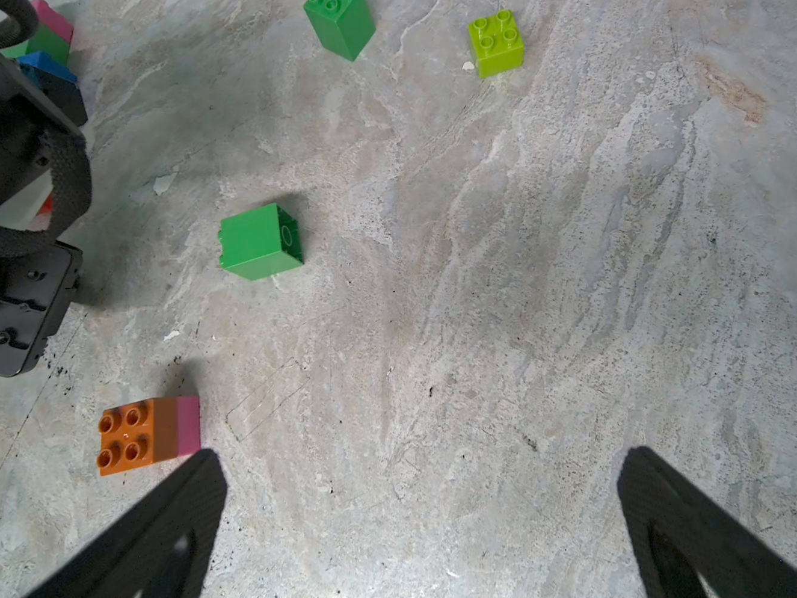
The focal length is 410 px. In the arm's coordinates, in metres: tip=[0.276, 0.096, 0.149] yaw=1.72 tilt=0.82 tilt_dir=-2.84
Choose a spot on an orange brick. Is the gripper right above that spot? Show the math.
Orange brick: at (139, 428)
Where the gripper would land: (454, 427)
Gap right in the image ≈ -0.171 m
Gap up in the image ≈ -0.003 m
Image right, in the arm's axes = (cos(yaw), sin(yaw)) = (cos(1.72), sin(1.72)) = (-0.149, 0.989)
Image up, in the arm's axes = (-sin(yaw), cos(yaw)) = (-0.989, -0.149)
Move = gap right × image right + gap up × image up = -0.171 × (-0.149, 0.989) + (-0.003) × (-0.989, -0.149) = (0.028, -0.169) m
New position = tip + move = (0.276, 0.096) + (0.028, -0.169) = (0.304, -0.073) m
Length of the move = √(0.028² + (-0.169)²) = 0.171 m
Lined up (within 0.02 m)? 0.171 ≥ 0.02, so no
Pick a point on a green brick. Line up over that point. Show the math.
Green brick: at (335, 7)
Where the gripper would land: (454, 427)
Gap right in the image ≈ -0.076 m
Gap up in the image ≈ 0.256 m
Image right, in the arm's axes = (cos(yaw), sin(yaw)) = (cos(1.72), sin(1.72)) = (-0.149, 0.989)
Image up, in the arm's axes = (-sin(yaw), cos(yaw)) = (-0.989, -0.149)
Move = gap right × image right + gap up × image up = -0.076 × (-0.149, 0.989) + 0.256 × (-0.989, -0.149) = (-0.242, -0.113) m
New position = tip + move = (0.276, 0.096) + (-0.242, -0.113) = (0.034, -0.017) m
Length of the move = √((-0.242)² + (-0.113)²) = 0.267 m
Lined up to begin with (within 0.02 m)? 0.267 ≥ 0.02, so no
